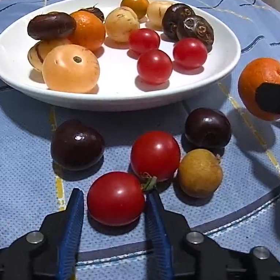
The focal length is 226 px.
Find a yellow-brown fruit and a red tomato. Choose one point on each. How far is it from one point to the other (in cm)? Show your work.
Yellow-brown fruit: pixel (199, 173), depth ≈ 11.8 cm
Red tomato: pixel (116, 198), depth ≈ 10.9 cm
Gap across the image ≈ 4.7 cm
Depth gap = 11.8 − 10.9 = 0.9 cm
Distance = √(gap across the image² + depth gap²) = √(4.7² + 0.9²) = 4.8 cm
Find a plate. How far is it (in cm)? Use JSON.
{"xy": [117, 103], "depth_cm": 13.4}
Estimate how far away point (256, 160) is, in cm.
14.5
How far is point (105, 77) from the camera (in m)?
0.194
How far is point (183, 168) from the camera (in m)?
0.123
